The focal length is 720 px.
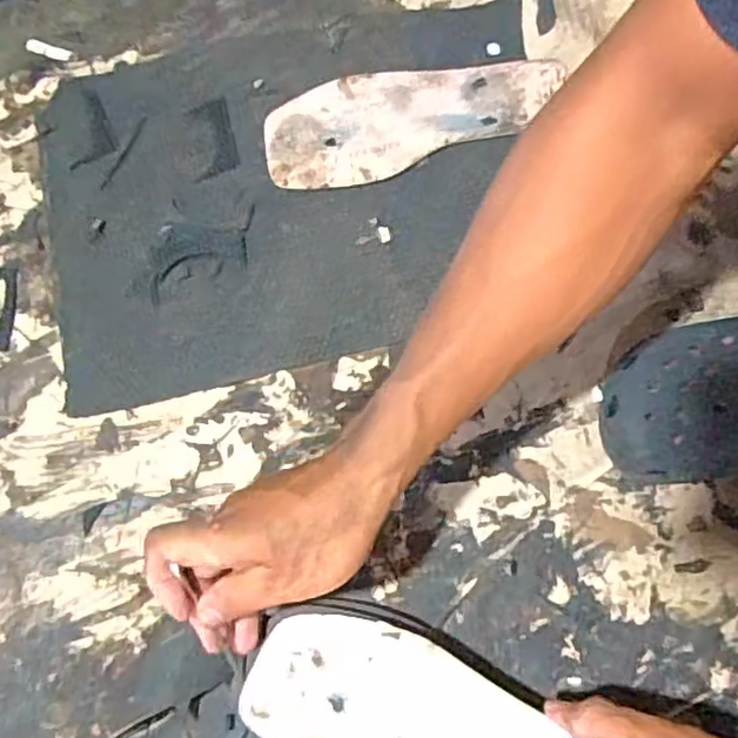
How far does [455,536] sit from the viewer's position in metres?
0.50

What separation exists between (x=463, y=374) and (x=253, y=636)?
8.38 inches

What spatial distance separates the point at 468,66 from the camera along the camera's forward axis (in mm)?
601

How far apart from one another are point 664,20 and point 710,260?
0.30 metres

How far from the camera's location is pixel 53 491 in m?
0.50

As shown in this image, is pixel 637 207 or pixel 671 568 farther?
pixel 671 568

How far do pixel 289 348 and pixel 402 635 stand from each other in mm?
216

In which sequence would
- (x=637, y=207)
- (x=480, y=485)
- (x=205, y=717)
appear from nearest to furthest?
(x=637, y=207), (x=205, y=717), (x=480, y=485)

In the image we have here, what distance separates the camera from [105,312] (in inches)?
21.34

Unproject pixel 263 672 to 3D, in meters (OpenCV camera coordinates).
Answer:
(-0.063, 0.182, 0.433)

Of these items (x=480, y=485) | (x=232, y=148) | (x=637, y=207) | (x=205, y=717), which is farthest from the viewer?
(x=232, y=148)

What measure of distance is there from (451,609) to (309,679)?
10.5 cm

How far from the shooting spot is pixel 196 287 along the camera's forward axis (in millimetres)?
546

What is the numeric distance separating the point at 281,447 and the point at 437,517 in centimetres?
11.9

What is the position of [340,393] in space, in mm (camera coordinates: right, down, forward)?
(-21, 17, 524)

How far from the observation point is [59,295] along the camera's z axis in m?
0.54

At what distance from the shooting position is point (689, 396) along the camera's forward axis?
47.4cm

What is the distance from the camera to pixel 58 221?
1.828 feet

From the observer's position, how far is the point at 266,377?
1.738 feet

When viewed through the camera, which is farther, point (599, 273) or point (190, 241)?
point (190, 241)

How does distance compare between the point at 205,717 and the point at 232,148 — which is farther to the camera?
the point at 232,148

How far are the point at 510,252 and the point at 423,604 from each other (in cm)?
25.5

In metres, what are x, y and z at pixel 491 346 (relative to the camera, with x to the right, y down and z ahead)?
(0.061, -0.011, 0.357)
